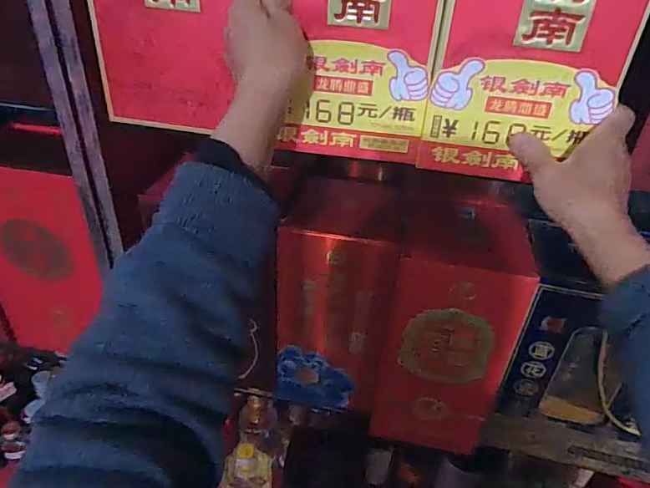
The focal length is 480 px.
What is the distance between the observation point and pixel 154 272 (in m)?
0.282

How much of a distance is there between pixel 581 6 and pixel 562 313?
291mm

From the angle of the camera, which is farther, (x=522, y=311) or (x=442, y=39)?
(x=522, y=311)

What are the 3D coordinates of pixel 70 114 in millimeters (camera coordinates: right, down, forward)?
(-246, -125, 467)

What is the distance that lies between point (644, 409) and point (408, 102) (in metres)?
0.273

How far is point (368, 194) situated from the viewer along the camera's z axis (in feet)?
1.824

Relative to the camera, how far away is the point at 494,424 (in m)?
0.586

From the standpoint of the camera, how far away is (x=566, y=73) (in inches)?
14.19

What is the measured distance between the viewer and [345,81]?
398 millimetres

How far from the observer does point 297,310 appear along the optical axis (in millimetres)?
579

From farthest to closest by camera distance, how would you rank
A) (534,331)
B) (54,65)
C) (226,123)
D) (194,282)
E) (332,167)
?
(332,167) → (534,331) → (54,65) → (226,123) → (194,282)

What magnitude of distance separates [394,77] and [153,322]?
26.2 cm

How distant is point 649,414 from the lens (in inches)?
11.47

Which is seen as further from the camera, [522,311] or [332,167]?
[332,167]

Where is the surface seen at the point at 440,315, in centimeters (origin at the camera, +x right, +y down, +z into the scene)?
(11.8, 7.3, 49.4)

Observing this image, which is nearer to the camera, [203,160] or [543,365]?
[203,160]

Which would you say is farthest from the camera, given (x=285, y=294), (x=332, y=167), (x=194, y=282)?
(x=332, y=167)

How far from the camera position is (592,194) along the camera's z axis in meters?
0.344

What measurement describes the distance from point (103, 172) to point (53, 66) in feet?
0.351

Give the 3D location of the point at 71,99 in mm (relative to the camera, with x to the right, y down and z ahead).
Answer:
(-242, -137, 461)

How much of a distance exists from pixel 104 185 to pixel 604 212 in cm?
46.1

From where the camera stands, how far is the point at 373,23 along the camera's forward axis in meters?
0.372

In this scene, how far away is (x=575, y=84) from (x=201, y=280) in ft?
1.006
